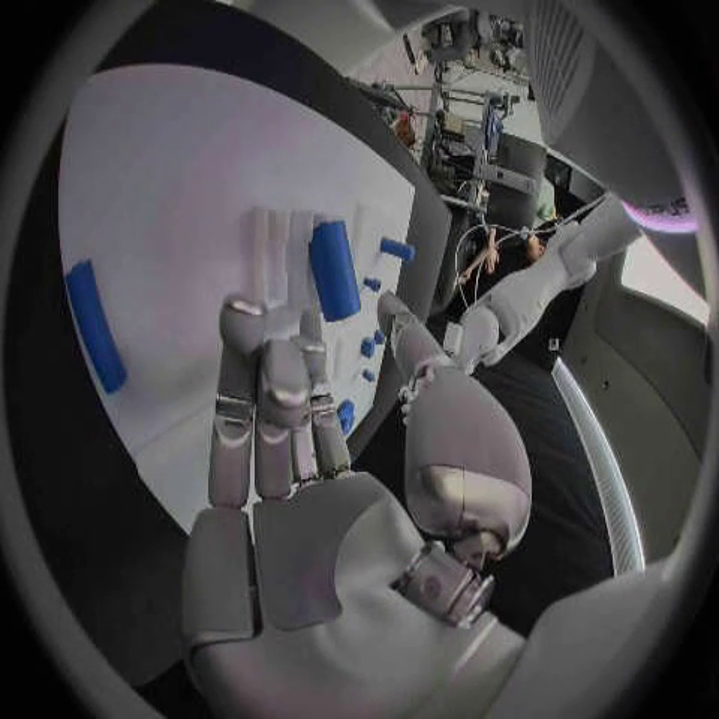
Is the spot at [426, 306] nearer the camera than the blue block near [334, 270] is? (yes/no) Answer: No.
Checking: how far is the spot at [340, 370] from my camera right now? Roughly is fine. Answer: 269 mm.
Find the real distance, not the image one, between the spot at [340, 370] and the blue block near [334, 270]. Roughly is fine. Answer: 145 mm.
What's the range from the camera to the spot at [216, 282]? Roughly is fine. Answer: 100 mm.
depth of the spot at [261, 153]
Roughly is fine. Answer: 90 mm.
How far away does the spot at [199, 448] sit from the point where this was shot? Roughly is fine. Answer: 120 mm.
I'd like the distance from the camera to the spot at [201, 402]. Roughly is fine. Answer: 114 mm.
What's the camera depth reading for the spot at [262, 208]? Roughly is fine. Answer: 107 mm.
